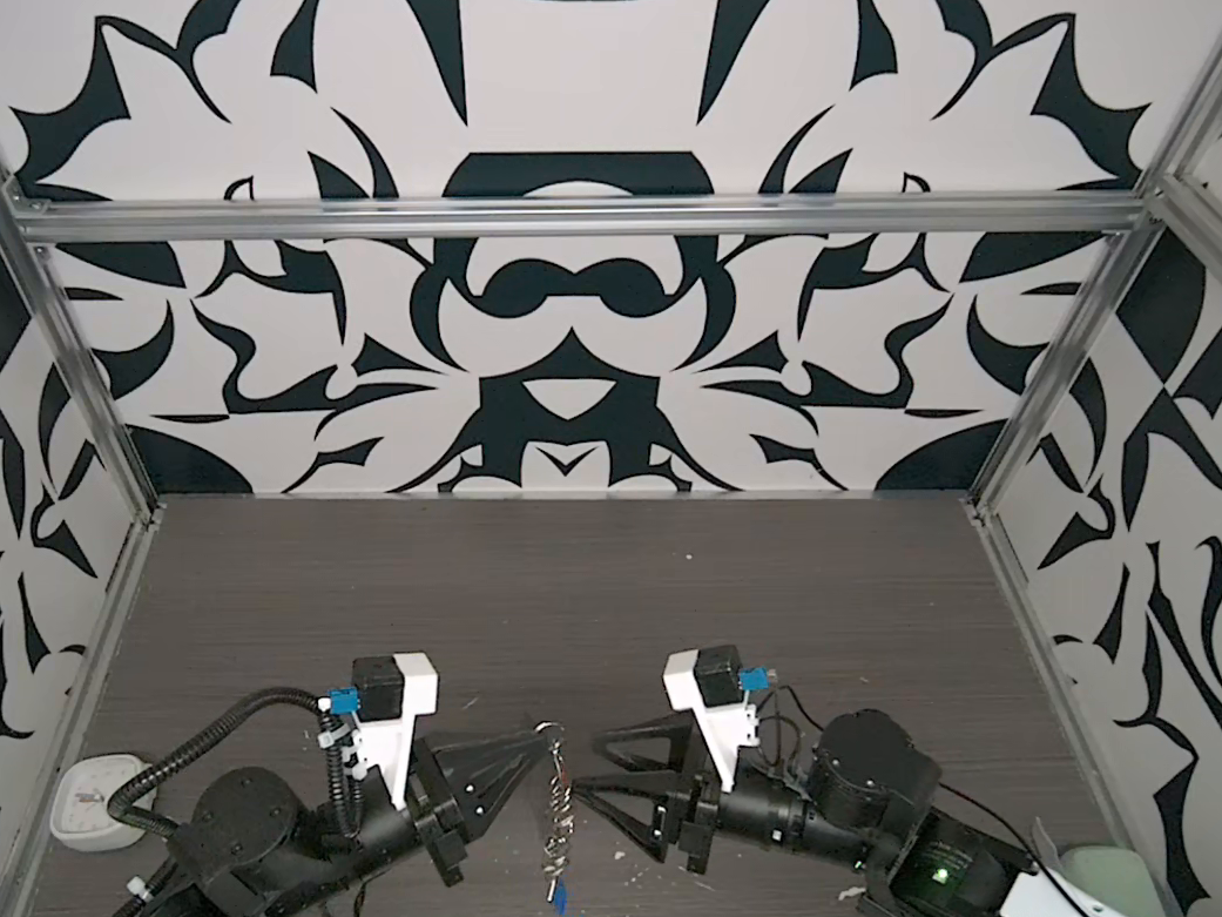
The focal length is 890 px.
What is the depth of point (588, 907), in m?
0.874
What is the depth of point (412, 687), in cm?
52.7
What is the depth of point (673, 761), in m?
0.656
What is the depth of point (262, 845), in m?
0.477
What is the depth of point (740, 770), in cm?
60.2
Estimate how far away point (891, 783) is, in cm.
51.6
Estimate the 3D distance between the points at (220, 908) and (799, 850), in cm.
36.6
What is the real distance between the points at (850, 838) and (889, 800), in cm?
6.3
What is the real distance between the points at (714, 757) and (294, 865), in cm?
27.0
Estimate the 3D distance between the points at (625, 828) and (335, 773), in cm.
21.0
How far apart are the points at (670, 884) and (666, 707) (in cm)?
38.0
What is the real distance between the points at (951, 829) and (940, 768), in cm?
7.9
